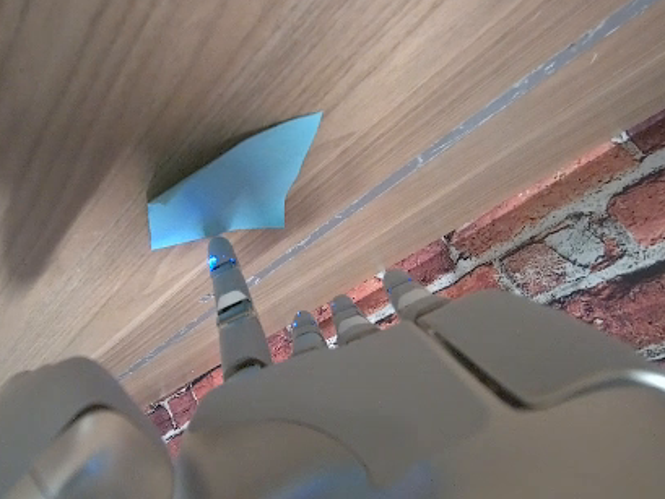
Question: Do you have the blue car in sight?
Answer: no

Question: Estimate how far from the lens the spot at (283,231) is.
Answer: 247 mm

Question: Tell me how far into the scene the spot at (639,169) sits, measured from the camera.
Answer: 427 mm

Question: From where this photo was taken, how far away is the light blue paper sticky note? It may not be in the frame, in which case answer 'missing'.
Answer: 160 mm

